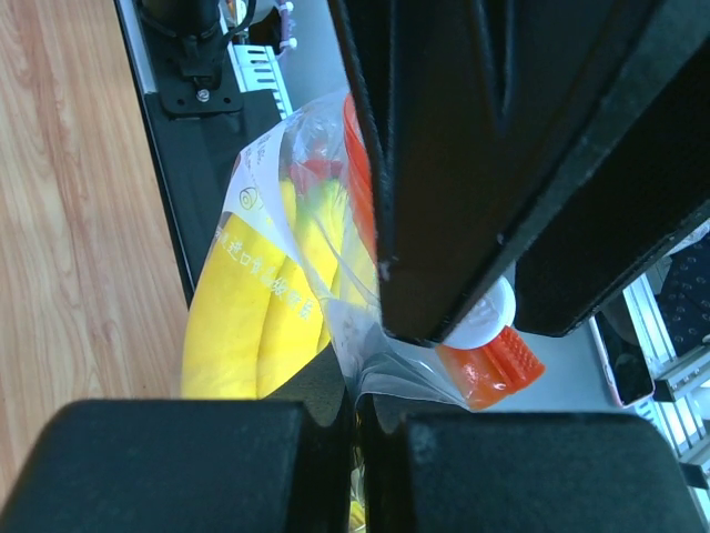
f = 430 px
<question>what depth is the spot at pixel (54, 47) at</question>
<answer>roughly 34.5 cm</answer>
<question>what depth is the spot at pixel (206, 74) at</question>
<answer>roughly 38.4 cm</answer>
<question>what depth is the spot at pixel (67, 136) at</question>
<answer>roughly 33.4 cm</answer>
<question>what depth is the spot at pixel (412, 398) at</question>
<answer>roughly 8.2 cm</answer>
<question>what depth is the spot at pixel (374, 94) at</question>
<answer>roughly 6.3 cm</answer>
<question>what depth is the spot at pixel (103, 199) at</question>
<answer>roughly 33.5 cm</answer>
